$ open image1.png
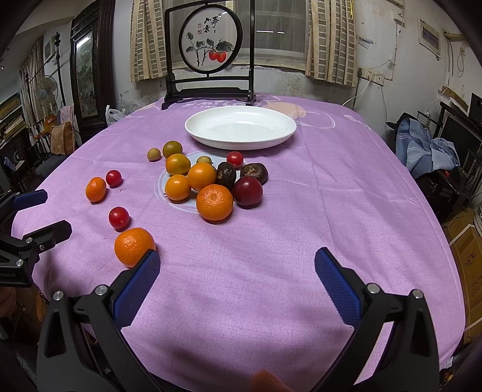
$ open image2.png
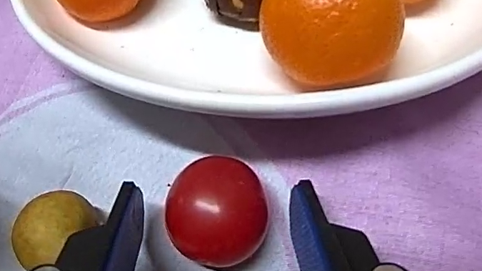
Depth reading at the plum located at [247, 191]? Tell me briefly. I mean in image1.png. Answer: Seen from the camera, the plum located at [247, 191] lies at a depth of 0.225 meters.
